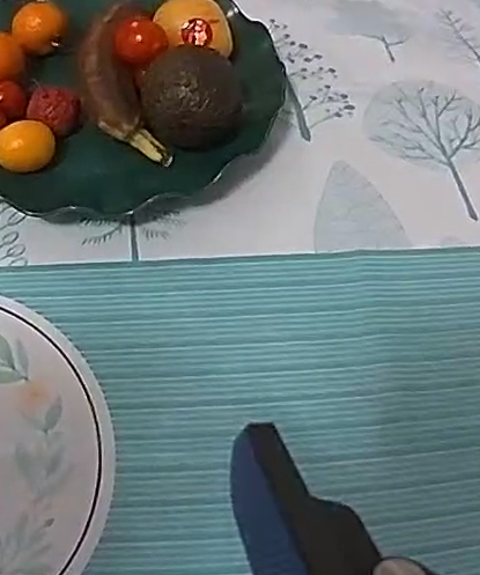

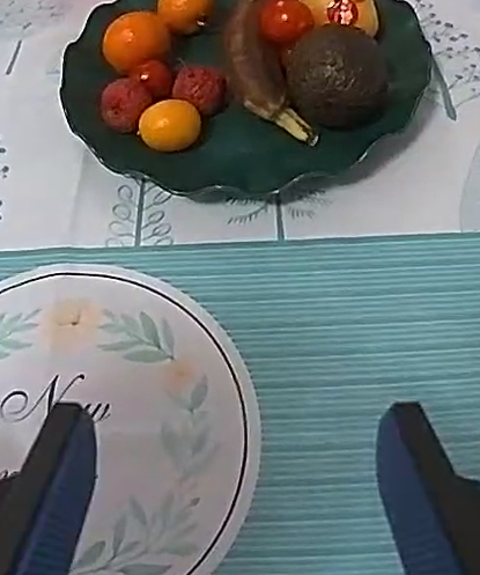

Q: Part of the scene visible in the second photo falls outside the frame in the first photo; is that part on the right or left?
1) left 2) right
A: 1)
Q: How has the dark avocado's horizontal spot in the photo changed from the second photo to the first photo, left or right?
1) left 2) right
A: 1)
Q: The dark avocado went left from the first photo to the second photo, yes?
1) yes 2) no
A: 2)
